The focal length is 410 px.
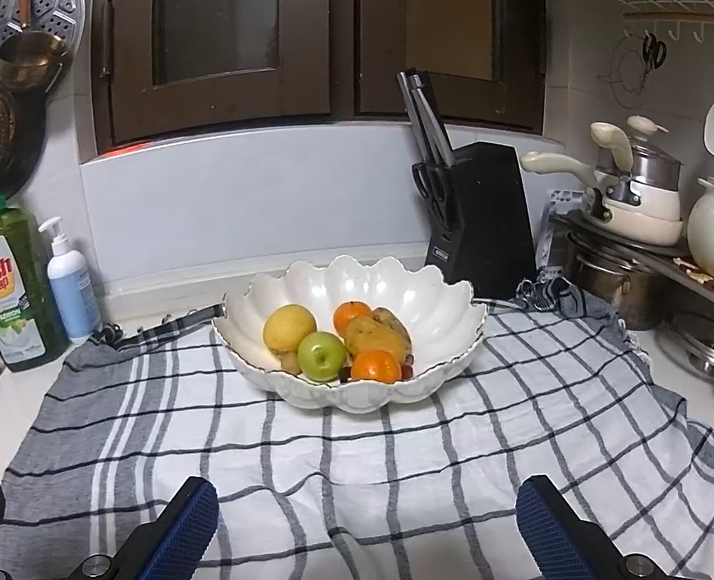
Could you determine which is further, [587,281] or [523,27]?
[523,27]

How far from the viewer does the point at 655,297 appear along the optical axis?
0.50 m

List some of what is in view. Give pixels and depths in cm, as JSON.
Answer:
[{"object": "checked cloth", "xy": [394, 506], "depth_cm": 26.8}, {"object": "yellow lemon", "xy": [288, 326], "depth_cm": 42.2}, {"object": "white scalloped bowl", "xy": [427, 306], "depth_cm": 50.3}, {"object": "knife block", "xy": [477, 214], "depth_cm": 52.5}, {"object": "mango", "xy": [376, 333], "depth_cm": 41.5}, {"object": "green apple", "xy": [321, 353], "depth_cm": 38.7}]

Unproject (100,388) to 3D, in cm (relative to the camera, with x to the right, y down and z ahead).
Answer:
(-30.1, 10.1, 40.4)

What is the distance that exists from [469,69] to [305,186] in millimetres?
369

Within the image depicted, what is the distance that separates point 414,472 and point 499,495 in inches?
2.79

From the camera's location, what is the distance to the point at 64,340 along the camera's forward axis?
0.49 meters

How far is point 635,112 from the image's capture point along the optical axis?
0.54 meters

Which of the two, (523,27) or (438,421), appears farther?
(523,27)

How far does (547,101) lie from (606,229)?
1.006ft

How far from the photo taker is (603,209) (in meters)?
0.52

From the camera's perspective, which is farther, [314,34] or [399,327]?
[314,34]

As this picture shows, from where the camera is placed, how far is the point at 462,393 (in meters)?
0.40

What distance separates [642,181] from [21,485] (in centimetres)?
82.1

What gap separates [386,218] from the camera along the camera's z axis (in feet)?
2.07

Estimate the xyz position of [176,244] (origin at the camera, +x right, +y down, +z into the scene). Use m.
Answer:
(-0.262, -0.075, 0.562)

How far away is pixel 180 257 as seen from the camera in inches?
22.48

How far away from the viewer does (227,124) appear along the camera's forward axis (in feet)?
1.81
